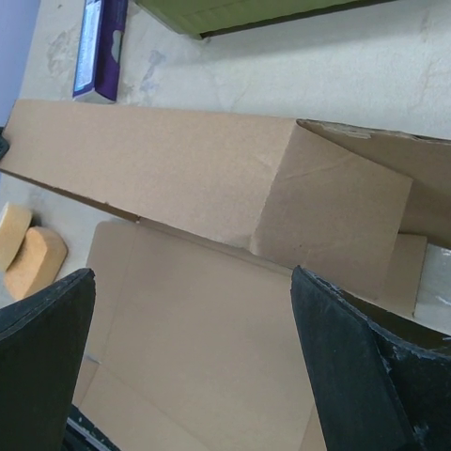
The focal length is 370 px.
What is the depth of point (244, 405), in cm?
33.5
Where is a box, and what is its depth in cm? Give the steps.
Pixel: (104, 18)
Edge pixels: (79, 47), (119, 52)
Apparent size = sqrt((119 - 79)**2 + (52 - 47)**2) = 40 px
Physical size ~ 5.5 cm
Depth = focal length * physical size / apparent size = 370 * 5.5 / 40 = 50.9 cm
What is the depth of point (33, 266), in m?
0.516
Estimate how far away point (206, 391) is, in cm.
36.1
